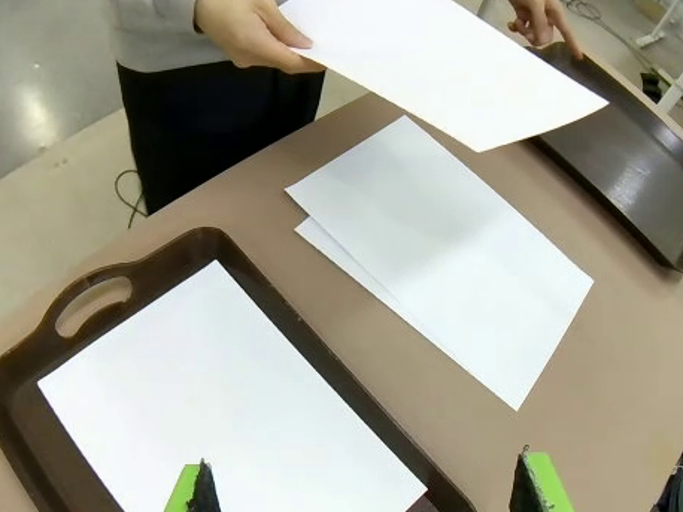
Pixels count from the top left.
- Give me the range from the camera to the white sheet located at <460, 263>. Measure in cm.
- 58.0 cm, roughly.
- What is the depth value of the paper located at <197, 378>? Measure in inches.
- The depth is 18.3 in.
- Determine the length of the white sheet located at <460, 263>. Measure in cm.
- 32.7 cm end to end.
